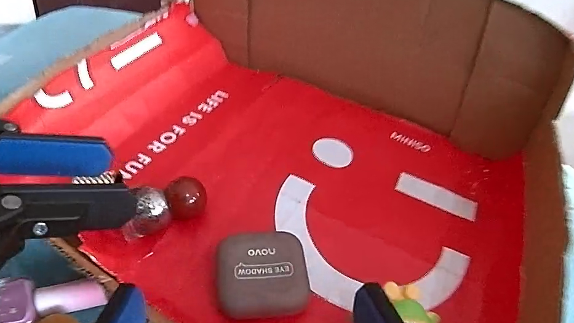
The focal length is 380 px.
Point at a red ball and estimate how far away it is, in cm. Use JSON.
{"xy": [186, 196], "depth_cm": 21.8}
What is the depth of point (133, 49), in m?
0.317
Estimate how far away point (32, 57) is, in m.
0.420
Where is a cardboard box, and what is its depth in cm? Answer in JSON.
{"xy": [369, 10], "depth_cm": 26.7}
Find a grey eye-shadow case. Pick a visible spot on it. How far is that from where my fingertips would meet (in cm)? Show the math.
Where the fingertips would meet: at (251, 295), depth ≈ 12.9 cm
Grey eye-shadow case: at (261, 276), depth ≈ 18.9 cm
Forward = object depth - fingertip depth = 18.9 - 12.9 = 6.0 cm
Right of the fingertips ≈ 0.6 cm
Down from the fingertips ≈ 0.7 cm
Total distance = √(forward² + right² + down²) = √(6.0² + 0.6² + 0.7²) = 6.1 cm
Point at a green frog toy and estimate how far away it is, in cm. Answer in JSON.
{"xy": [416, 313], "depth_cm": 15.4}
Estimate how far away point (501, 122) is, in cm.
25.4
